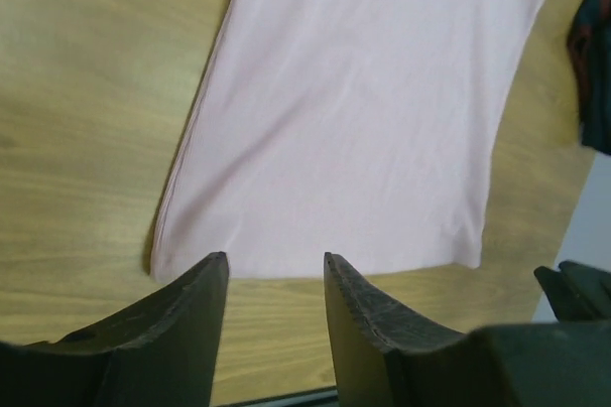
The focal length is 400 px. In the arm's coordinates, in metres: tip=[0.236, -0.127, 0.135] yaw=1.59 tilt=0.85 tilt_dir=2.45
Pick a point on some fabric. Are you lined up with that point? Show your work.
Fabric: at (341, 131)
Going straight down, the gripper lands at: (162, 198)
Offset right in the image ≈ 0.150 m
Offset up in the image ≈ 0.035 m
Image right, in the arm's axes = (cos(yaw), sin(yaw)) = (cos(1.59), sin(1.59)) = (-0.019, 1.000)
Image up, in the arm's axes = (-sin(yaw), cos(yaw)) = (-1.000, -0.019)
Move = offset right × image right + offset up × image up = 0.150 × (-0.019, 1.000) + 0.035 × (-1.000, -0.019) = (-0.038, 0.149) m
New position = tip + move = (0.236, -0.127) + (-0.038, 0.149) = (0.198, 0.022) m
Distance to move = √((-0.038)² + 0.149²) = 0.154 m
Lined up (within 0.02 m)? 0.154 ≥ 0.02, so no
